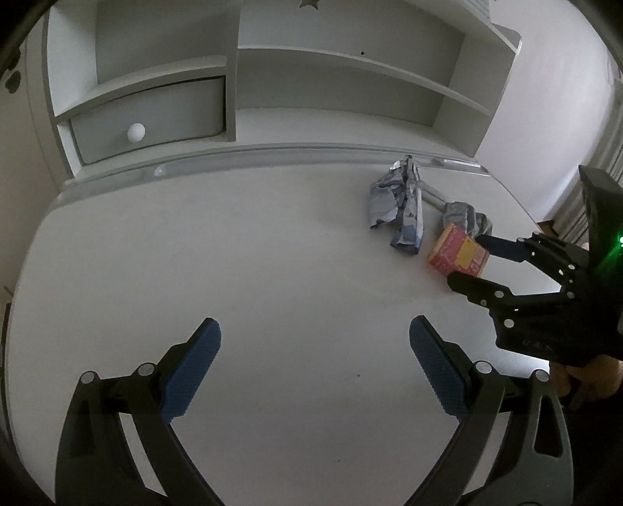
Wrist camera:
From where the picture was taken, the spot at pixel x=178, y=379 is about 64 mm away.
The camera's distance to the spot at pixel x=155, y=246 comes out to 163 mm.
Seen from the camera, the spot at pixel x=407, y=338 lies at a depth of 150 mm.
